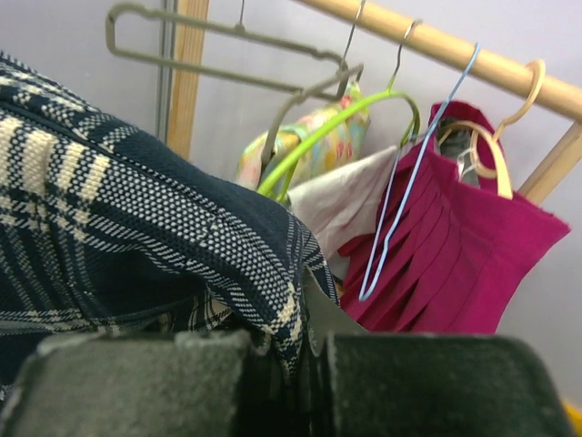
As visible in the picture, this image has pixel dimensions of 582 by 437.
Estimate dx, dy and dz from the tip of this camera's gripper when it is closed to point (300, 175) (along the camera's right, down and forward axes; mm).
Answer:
(9, -76, 279)

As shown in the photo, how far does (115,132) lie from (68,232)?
2.6 centimetres

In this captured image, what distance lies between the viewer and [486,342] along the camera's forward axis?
0.033 m

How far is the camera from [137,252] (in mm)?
86

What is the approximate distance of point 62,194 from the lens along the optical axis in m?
0.077

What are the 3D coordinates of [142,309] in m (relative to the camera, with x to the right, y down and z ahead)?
(-0.049, 0.028, 0.114)

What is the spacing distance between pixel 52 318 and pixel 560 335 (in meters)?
0.815

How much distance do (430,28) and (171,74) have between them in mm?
687

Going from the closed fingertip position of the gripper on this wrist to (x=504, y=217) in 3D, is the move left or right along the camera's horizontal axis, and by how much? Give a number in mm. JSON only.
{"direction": "right", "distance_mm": 181}

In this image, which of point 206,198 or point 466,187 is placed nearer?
point 206,198

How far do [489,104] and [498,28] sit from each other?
4.16 inches

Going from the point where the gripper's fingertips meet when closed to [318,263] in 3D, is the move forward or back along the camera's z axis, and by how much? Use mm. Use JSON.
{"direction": "back", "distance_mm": 20}

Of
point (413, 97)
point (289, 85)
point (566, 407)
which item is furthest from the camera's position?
point (289, 85)

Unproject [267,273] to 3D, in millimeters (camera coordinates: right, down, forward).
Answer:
(-6, 12, 83)

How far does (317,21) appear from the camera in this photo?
638 mm

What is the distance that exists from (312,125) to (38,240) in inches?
15.26

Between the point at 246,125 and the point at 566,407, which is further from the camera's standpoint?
the point at 246,125

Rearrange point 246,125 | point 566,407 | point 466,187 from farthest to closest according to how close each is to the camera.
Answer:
point 246,125, point 466,187, point 566,407

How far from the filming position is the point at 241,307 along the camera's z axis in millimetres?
83

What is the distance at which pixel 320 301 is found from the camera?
97mm

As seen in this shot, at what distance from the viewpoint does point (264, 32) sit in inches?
27.67

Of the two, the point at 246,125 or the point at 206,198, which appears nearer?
the point at 206,198

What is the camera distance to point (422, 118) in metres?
0.619

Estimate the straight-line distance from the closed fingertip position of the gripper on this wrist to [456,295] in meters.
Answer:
0.247

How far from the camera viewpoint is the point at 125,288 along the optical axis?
10.5cm

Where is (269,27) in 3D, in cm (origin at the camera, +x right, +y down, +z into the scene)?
(-4.9, -38.1, 69.2)
